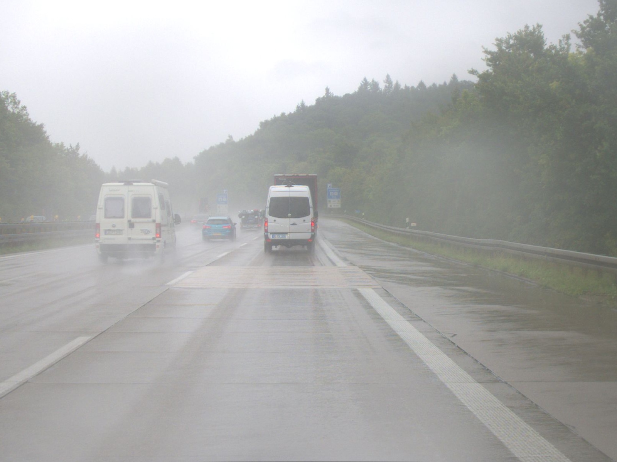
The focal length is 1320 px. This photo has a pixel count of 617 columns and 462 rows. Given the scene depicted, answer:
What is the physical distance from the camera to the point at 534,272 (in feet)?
97.6

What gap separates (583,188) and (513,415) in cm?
3797

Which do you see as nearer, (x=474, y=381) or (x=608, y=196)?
(x=474, y=381)

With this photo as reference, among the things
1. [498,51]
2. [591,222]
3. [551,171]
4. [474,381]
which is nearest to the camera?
[474,381]

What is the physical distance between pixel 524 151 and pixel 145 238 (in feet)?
81.6

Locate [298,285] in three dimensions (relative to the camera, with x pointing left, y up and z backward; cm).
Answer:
(39, -204, -4990)

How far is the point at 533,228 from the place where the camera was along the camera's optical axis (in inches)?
2147

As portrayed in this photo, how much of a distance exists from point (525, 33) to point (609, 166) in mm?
22765

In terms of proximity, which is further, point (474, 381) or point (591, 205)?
point (591, 205)

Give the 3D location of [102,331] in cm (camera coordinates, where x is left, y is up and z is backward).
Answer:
(256, -124, -1643)

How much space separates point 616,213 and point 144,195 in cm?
1497

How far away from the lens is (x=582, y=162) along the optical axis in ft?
145

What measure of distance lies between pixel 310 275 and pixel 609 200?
12.3 metres

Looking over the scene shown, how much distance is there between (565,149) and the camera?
46.6 meters

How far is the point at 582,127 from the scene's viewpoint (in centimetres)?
4266

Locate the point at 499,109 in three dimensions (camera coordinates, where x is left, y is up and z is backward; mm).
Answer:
(-9104, 5733, -62848)

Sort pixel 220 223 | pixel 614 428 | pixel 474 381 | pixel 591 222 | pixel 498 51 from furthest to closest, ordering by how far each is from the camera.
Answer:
pixel 220 223
pixel 498 51
pixel 591 222
pixel 474 381
pixel 614 428

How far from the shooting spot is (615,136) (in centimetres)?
4227

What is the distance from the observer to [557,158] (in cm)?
4714

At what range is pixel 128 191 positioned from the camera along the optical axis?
3780 centimetres

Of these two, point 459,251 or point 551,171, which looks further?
point 551,171

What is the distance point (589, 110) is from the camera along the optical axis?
42.9m

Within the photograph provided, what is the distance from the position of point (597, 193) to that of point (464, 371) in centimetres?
3349
